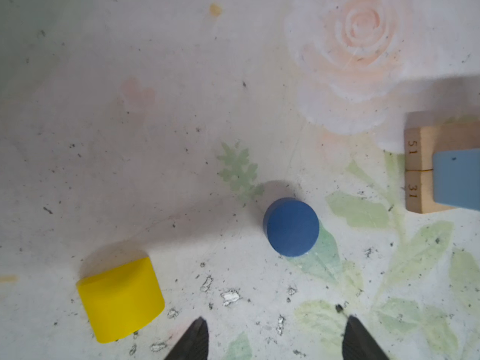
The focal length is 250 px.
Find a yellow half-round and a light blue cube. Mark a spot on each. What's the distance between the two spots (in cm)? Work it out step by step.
Yellow half-round: at (121, 294), depth: about 12.6 cm
Light blue cube: at (458, 165), depth: about 13.6 cm
Offset in the image plane: about 18.4 cm
Depth offset = 13.6 - 12.6 = 1.0 cm
Total distance = sqrt(offset in the image plane^2 + depth offset^2) = sqrt(18.4^2 + 1.0^2) = 18.4 cm
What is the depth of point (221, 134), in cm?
14.3
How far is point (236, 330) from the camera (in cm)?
15.4
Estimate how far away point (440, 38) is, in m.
0.164
